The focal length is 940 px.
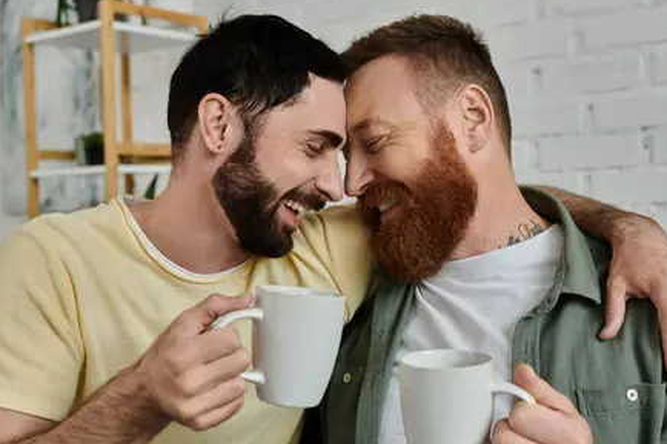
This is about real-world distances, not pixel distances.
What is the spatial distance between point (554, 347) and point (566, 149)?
82cm

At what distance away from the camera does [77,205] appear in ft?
9.98

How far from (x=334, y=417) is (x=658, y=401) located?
42 centimetres

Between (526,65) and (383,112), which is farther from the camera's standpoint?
(526,65)

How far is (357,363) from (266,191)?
0.26m

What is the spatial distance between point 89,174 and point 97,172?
7.2 inches

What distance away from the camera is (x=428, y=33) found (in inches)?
53.3

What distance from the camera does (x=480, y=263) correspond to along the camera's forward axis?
4.07 ft

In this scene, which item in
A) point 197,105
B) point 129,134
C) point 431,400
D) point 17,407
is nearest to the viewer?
point 431,400

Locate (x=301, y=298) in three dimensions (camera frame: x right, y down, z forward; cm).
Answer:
(-3, 7, 84)

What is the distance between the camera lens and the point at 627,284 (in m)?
1.08

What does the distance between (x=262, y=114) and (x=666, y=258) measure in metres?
0.52

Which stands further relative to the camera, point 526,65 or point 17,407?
point 526,65

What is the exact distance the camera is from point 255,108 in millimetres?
1200

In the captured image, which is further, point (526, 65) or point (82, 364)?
point (526, 65)

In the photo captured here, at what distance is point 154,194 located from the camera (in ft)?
8.48

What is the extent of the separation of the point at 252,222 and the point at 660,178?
2.96 ft

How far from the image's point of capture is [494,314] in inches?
47.1

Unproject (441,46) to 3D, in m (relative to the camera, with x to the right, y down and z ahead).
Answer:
(0.16, -0.25, 1.35)

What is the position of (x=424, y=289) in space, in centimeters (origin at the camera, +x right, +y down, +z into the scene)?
(12, 9, 127)

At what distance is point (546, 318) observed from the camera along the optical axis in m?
1.14

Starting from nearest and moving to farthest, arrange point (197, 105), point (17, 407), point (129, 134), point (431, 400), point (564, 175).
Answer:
point (431, 400) → point (17, 407) → point (197, 105) → point (564, 175) → point (129, 134)

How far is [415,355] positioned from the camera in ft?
2.55
